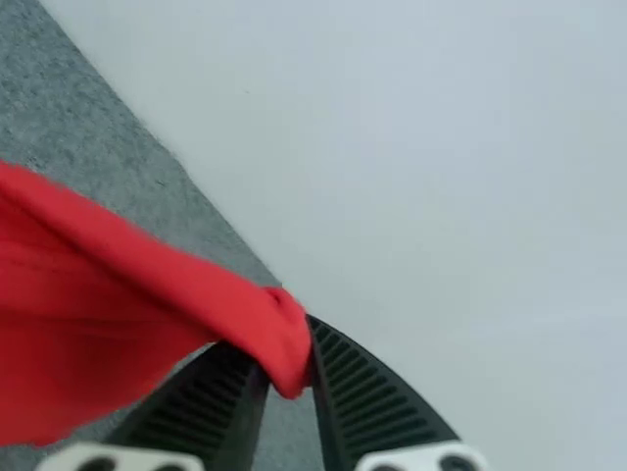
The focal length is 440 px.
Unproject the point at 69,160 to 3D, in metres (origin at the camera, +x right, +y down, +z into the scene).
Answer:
(-0.219, -0.065, 0.382)

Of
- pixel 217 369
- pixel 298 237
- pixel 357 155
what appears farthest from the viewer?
pixel 298 237

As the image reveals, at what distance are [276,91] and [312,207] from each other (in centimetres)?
13.9

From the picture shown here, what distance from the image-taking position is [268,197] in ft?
1.700

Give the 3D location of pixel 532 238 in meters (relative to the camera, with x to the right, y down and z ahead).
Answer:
(0.217, 0.003, 0.461)

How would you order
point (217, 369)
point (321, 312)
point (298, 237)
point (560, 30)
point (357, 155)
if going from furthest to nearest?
point (321, 312)
point (298, 237)
point (357, 155)
point (560, 30)
point (217, 369)

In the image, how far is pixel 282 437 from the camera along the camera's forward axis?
0.531 m

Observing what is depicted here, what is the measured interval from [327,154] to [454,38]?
0.161 metres

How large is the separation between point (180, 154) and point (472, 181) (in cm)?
31.8

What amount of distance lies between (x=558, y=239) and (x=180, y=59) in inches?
16.51

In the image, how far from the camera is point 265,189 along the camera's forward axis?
0.513 metres

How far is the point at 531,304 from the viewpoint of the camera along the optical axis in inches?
20.29

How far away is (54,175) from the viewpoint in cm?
36.8

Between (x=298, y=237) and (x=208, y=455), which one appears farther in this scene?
(x=298, y=237)

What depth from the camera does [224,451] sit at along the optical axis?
7.9 cm

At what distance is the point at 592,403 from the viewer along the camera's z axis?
1.947 feet

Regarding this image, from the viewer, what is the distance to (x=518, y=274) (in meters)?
0.493

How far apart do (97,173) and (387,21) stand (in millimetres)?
288

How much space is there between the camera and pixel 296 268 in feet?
1.915

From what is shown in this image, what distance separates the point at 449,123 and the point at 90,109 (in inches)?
13.05

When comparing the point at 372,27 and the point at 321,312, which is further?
the point at 321,312

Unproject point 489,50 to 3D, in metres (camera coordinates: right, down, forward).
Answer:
(0.135, -0.151, 0.362)

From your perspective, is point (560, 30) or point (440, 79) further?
point (440, 79)
